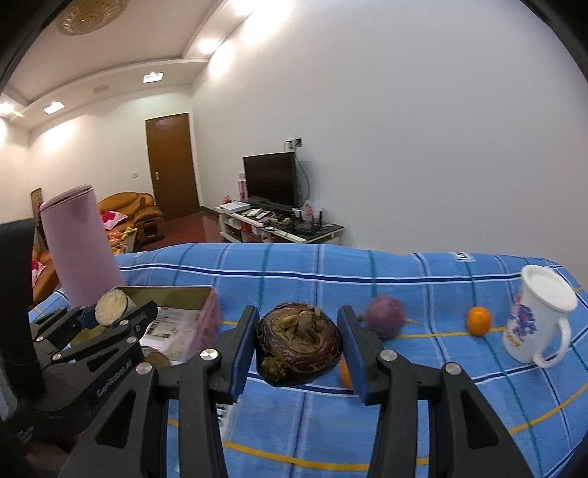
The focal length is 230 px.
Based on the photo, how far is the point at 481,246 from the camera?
0.880 m

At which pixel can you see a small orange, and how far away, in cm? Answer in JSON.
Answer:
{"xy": [479, 321], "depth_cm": 20.9}

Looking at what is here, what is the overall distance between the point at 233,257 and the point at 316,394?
243mm

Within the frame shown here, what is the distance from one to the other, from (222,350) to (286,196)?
179.2 centimetres

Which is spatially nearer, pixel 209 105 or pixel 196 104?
pixel 209 105

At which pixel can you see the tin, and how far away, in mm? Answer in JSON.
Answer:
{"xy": [176, 294], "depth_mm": 300}

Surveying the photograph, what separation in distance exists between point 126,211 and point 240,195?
2.010 meters

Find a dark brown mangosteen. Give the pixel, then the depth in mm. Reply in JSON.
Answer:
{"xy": [300, 344], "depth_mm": 95}

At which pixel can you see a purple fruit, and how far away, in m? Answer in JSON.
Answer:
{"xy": [384, 317], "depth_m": 0.227}

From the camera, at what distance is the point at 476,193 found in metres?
0.826

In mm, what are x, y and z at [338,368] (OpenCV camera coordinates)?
(44, 122, 215)

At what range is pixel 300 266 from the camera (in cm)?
32.3

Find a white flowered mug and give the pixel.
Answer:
(538,320)

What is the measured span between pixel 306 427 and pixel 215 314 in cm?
18.2

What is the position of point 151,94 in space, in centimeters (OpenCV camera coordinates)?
(-272.6, -299.3, 278.7)

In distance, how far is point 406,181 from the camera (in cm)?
112.7

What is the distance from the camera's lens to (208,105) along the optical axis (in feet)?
9.174

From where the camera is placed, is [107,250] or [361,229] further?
[361,229]

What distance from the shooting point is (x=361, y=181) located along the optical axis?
1.365 metres

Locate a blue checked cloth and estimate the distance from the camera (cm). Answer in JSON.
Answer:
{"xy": [404, 279], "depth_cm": 28.0}

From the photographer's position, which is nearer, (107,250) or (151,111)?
(107,250)

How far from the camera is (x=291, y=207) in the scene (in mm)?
1775

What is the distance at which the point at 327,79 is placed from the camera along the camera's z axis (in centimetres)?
123.3
